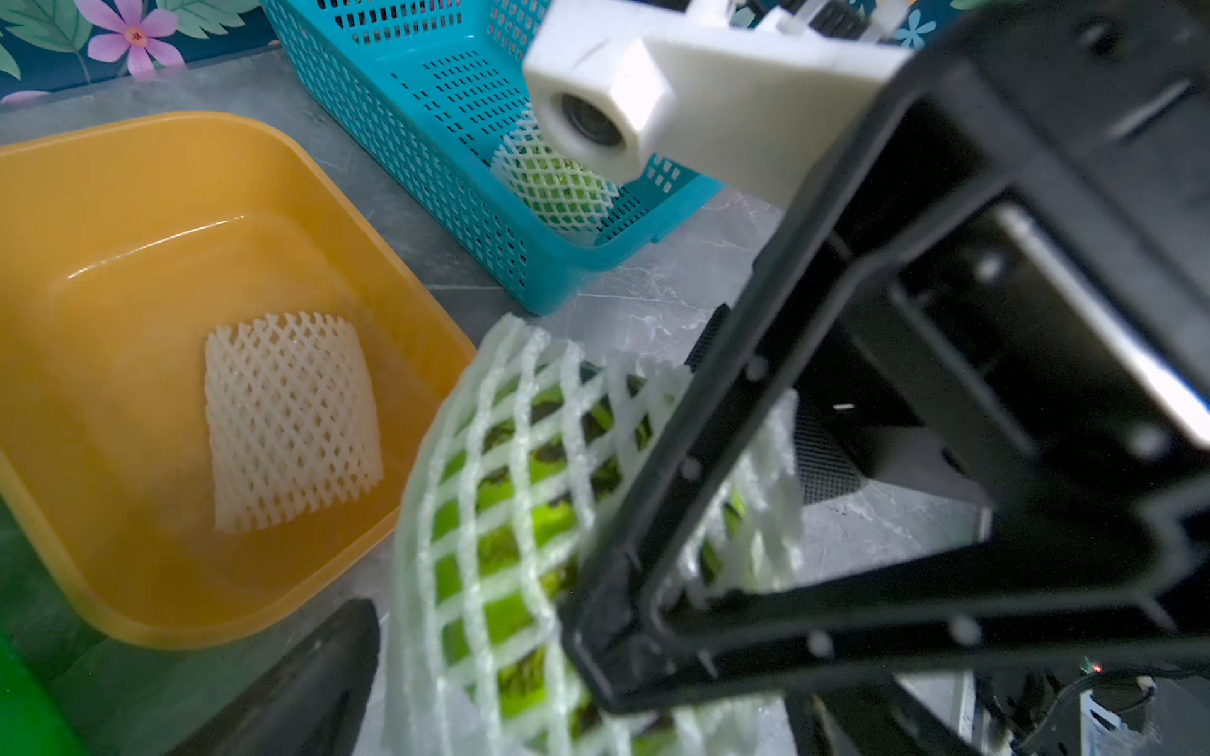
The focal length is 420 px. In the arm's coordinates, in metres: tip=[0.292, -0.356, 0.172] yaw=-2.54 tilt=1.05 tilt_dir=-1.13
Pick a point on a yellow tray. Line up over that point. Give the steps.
Yellow tray: at (178, 224)
Going straight down, the gripper lands at: (502, 644)
Error right in the picture ≈ -0.223 m
Error up in the picture ≈ 0.207 m
Picture right, in the arm's axes = (cos(yaw), sin(yaw)) = (cos(-2.54), sin(-2.54)) = (-0.824, -0.566)
Picture up, in the arm's axes = (-sin(yaw), cos(yaw)) = (0.566, -0.824)
Move = error right × picture right + error up × picture up = -0.223 × (-0.824, -0.566) + 0.207 × (0.566, -0.824) = (0.301, -0.044) m
Target = tip + move = (0.292, -0.356) + (0.301, -0.044) = (0.593, -0.400) m
Distance to move = √(0.301² + (-0.044)²) = 0.304 m
Lined up to begin with (within 0.02 m)? 0.304 ≥ 0.02, so no
